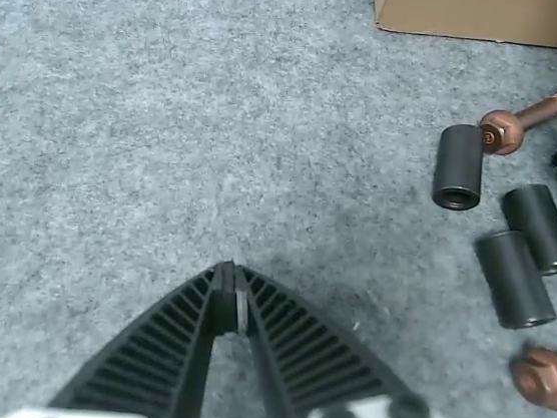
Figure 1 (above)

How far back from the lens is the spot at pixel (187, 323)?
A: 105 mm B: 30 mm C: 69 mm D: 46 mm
A
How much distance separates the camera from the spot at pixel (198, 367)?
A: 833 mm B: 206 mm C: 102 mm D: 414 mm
C
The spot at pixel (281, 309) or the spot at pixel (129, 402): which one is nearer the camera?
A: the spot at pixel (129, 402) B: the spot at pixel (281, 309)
A
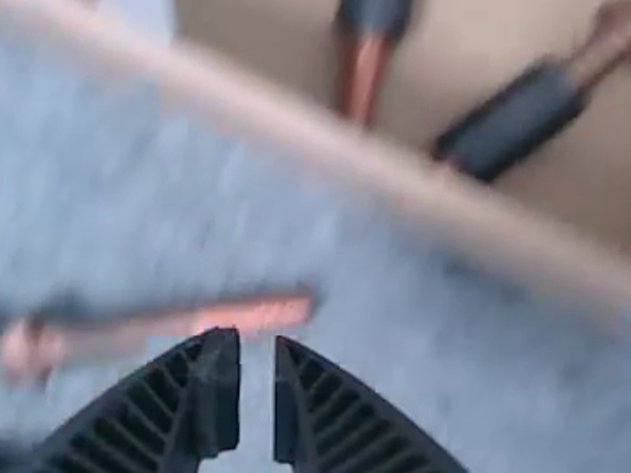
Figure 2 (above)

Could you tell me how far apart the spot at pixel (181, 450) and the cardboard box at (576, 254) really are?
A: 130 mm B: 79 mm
B
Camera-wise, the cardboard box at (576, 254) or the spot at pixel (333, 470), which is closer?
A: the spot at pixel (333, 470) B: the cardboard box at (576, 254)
A
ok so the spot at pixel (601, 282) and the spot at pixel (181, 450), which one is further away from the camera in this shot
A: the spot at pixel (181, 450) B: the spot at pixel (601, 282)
B
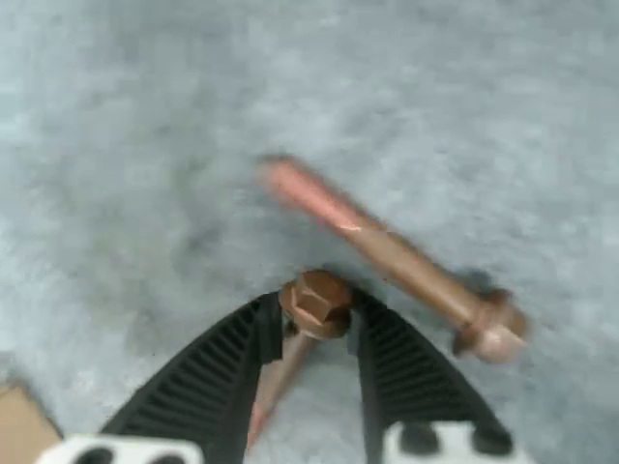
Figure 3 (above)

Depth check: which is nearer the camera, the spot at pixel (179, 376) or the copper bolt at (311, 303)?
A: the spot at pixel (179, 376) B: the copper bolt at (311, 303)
A
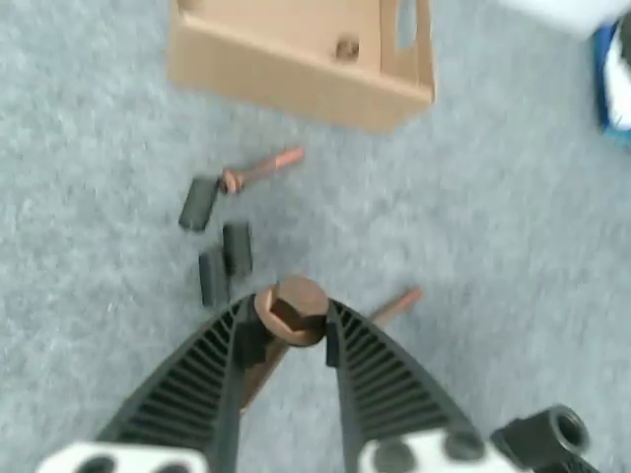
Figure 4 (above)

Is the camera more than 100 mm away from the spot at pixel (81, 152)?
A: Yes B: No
A
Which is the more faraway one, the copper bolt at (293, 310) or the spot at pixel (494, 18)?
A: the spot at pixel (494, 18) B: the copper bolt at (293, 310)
A
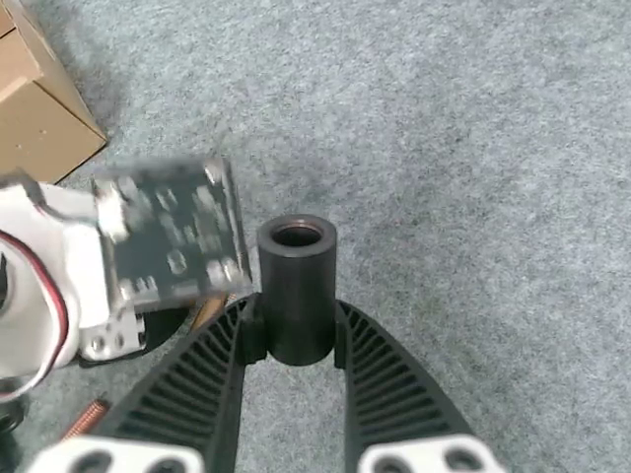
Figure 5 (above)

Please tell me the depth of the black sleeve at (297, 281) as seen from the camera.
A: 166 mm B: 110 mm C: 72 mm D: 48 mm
B
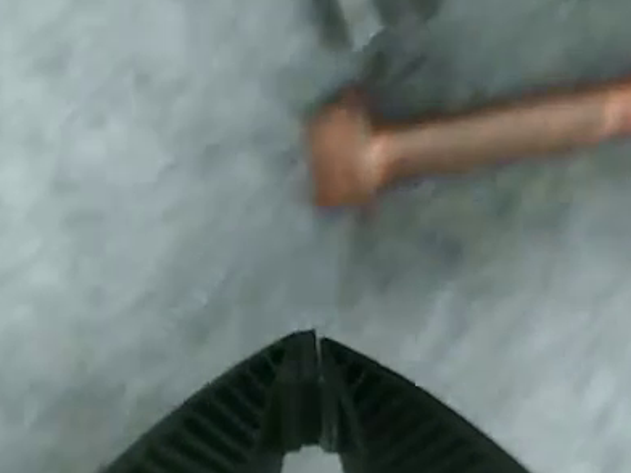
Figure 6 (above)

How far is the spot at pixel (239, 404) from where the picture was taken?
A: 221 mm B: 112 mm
B
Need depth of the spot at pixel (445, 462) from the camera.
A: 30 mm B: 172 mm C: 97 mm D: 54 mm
C
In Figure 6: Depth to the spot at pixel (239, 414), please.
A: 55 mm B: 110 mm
B
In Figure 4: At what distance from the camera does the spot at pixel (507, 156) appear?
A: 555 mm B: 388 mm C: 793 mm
B
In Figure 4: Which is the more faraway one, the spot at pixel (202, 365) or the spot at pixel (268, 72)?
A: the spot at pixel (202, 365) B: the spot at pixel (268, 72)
B
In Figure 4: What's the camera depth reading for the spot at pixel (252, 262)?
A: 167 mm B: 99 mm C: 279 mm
C
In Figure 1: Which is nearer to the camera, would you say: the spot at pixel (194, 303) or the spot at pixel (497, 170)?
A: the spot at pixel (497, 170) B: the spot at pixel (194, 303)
B
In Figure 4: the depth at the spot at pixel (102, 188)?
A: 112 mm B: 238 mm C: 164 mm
B
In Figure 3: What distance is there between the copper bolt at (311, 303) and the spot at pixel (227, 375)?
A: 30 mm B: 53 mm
A
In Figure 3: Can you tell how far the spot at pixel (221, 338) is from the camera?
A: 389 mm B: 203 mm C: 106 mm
C
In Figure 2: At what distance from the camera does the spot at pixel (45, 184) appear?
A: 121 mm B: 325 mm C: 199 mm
C
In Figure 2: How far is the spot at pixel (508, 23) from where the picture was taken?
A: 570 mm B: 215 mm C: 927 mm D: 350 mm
B
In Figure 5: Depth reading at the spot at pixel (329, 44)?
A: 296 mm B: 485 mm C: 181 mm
A
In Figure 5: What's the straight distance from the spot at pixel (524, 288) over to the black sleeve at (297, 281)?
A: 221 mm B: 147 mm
B
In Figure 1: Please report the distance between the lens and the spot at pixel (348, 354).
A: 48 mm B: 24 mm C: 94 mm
C
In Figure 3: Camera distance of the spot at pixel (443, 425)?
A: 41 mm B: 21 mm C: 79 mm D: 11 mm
C
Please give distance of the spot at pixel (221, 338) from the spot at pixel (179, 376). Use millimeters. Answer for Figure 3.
14 mm
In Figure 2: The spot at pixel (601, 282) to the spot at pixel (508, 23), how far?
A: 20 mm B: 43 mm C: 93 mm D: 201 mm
C
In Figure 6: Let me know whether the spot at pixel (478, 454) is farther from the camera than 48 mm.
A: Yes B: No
A
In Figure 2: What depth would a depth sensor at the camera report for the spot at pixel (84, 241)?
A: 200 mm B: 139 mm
A
